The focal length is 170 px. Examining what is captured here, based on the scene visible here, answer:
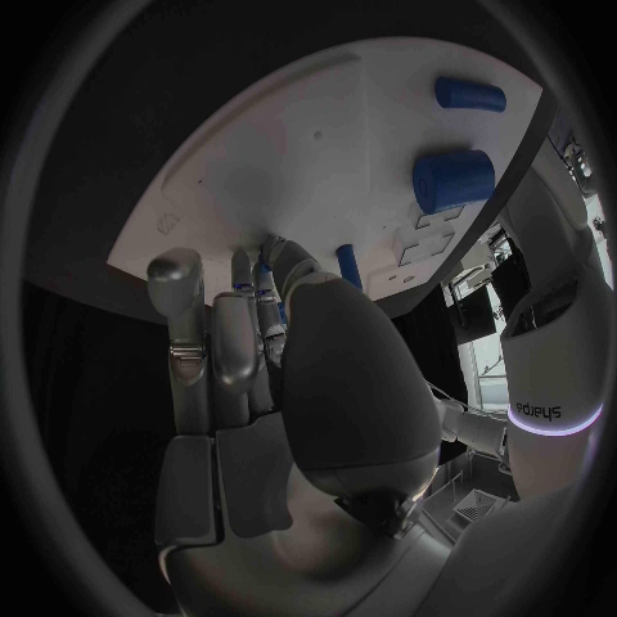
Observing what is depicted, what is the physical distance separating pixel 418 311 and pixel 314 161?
5.146 ft

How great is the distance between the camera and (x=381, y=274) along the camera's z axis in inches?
9.63

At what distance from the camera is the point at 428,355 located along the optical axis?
122.9 cm

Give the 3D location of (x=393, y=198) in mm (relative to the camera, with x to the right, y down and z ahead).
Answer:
(76, -74, 124)

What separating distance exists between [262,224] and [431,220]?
0.156 meters

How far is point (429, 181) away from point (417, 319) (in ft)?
4.951

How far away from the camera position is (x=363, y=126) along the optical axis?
0.206 ft

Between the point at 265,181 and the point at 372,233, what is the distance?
122mm

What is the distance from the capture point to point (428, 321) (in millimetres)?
1268

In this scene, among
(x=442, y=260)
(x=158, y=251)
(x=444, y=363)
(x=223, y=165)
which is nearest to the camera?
(x=223, y=165)

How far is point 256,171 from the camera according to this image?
74 millimetres

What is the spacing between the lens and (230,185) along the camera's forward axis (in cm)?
7.6

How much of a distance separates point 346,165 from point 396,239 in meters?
0.121

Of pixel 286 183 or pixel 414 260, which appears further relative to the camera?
pixel 414 260

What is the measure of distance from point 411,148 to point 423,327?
1541 millimetres

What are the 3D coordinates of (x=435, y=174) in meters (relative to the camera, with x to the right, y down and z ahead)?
(0.083, -0.068, 0.079)

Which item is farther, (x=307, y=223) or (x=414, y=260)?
(x=414, y=260)

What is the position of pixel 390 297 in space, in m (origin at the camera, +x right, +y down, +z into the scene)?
(0.213, -0.020, 0.398)

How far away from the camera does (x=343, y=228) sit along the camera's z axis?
128 millimetres

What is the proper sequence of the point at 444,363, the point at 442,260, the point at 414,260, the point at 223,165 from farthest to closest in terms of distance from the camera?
1. the point at 444,363
2. the point at 442,260
3. the point at 414,260
4. the point at 223,165

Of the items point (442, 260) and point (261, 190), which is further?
point (442, 260)

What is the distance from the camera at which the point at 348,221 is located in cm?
12.3

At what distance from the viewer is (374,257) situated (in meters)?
0.205
